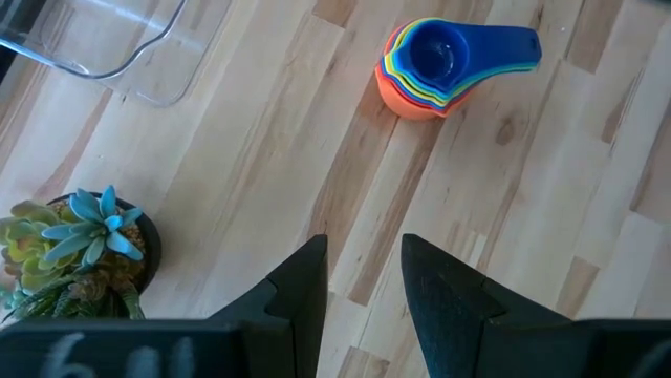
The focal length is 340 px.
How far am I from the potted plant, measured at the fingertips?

22.5 cm

